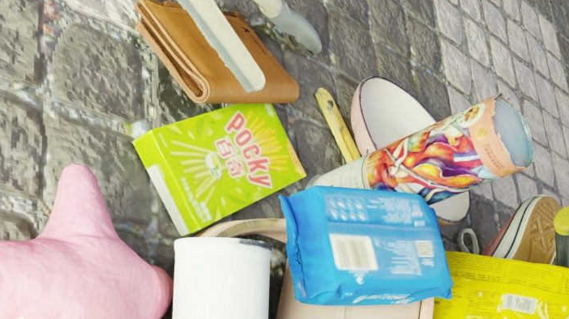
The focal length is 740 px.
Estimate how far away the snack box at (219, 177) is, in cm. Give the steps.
Edge pixels: (155, 190), (283, 125)
True span parallel to the image plane ≈ 12.2 cm
Span in the image = √((283 − 155)² + (190 − 125)²) = 144 px
Depth = focal length × true span ÷ span in the image = 740 × 12.2 ÷ 144 = 62.7 cm
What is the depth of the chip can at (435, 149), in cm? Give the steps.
Edge pixels: (315, 185), (507, 100)
True span parallel to the image plane ≈ 19.3 cm
Span in the image = √((507 − 315)² + (185 − 100)²) = 210 px
Depth = focal length × true span ÷ span in the image = 740 × 19.3 ÷ 210 = 68.0 cm
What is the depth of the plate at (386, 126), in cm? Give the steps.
Edge pixels: (352, 96), (469, 196)
True span parallel to the image plane ≈ 17.4 cm
Span in the image = √((469 − 352)² + (196 − 96)²) = 154 px
Depth = focal length × true span ÷ span in the image = 740 × 17.4 ÷ 154 = 83.6 cm
